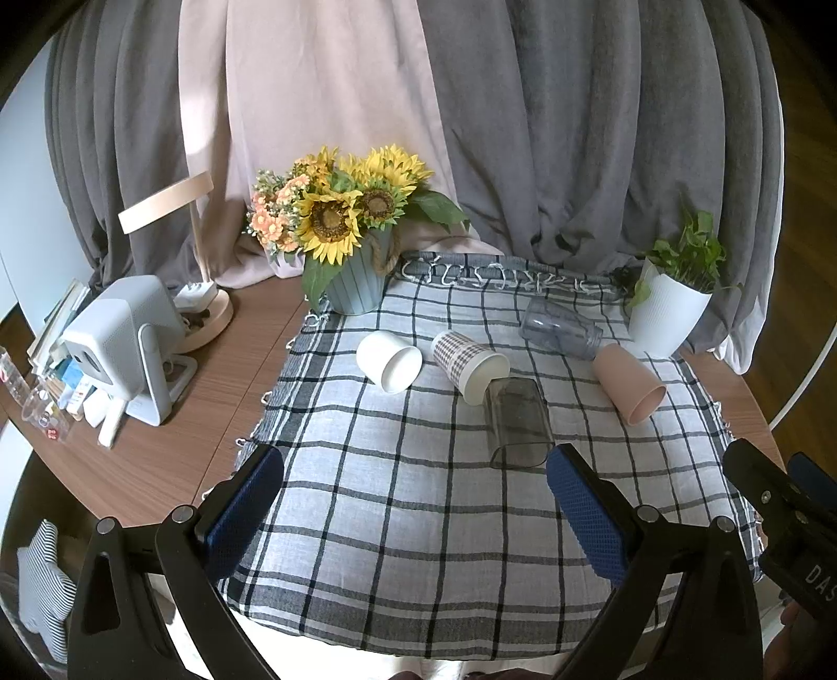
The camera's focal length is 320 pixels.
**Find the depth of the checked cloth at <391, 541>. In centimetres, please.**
Estimated at 26.9 centimetres.

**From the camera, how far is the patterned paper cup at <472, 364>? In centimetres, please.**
Looks like 35.5 centimetres.

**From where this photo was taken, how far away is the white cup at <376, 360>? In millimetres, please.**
Roughly 376 millimetres.

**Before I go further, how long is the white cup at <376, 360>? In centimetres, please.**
Around 8.6 centimetres, longest side.

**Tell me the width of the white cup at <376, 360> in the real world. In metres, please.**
0.061 metres wide.

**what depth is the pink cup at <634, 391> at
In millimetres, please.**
The depth is 329 millimetres.

